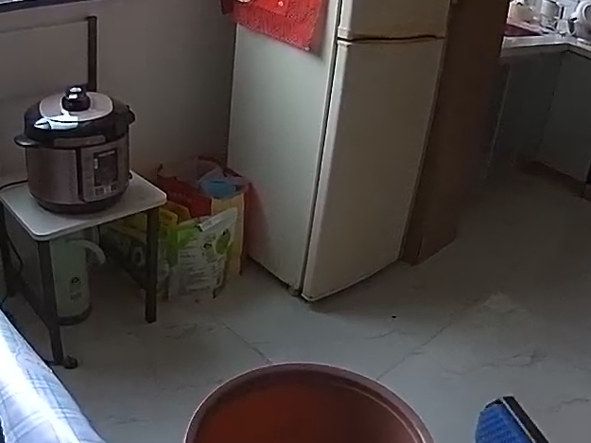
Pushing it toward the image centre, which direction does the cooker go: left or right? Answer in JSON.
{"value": "right"}

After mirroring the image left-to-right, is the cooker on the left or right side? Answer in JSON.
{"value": "right"}

